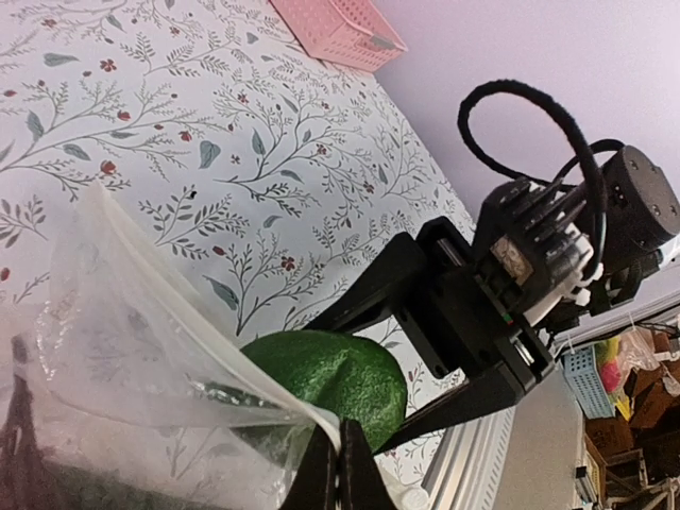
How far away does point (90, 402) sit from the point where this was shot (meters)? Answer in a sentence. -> Seen from the camera, point (90, 402) lies at a depth of 0.153 m.
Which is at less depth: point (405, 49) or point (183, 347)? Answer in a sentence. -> Of point (405, 49) and point (183, 347), the one in front from the camera's view is point (183, 347).
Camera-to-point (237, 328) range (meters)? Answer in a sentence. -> From where the picture was taken, point (237, 328) is about 0.239 m away.
